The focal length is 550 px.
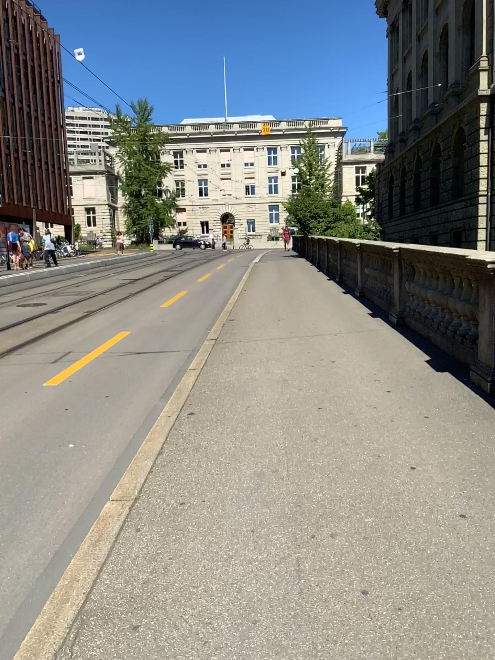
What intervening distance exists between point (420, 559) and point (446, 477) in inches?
31.4

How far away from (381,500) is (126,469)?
5.01 feet

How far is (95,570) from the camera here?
236cm

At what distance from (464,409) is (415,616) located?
2.26m

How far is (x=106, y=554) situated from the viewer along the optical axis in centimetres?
247

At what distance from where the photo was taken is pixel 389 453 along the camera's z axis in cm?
330

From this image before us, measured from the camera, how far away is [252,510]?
276cm

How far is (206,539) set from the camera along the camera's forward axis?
2.53 metres

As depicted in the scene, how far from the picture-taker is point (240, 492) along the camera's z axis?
2953 mm

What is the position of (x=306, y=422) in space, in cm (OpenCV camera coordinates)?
(41, 67, 387)

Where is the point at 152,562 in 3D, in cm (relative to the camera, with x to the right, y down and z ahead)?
(-42, 101, 237)

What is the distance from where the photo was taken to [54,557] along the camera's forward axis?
255 cm

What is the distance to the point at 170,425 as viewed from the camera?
407cm

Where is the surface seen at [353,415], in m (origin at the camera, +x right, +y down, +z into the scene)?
(0.75, 0.62, 3.94)

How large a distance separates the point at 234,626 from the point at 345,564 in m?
0.55

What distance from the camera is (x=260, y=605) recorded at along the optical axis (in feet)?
6.77

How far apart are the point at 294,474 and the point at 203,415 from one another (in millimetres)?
1235
